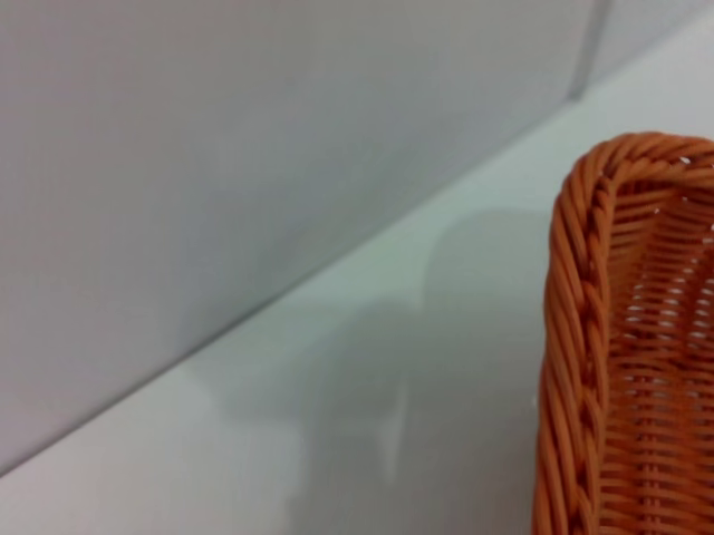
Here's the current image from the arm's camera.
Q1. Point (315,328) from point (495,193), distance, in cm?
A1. Somewhere around 12.4 cm.

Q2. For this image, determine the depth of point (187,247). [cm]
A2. Approximately 26.3 cm.

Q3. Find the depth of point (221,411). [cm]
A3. Somewhere near 30.1 cm.

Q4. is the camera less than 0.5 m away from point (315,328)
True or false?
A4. true

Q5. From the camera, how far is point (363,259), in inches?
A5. The depth is 13.2 in.

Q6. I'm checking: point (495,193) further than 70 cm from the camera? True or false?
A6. false

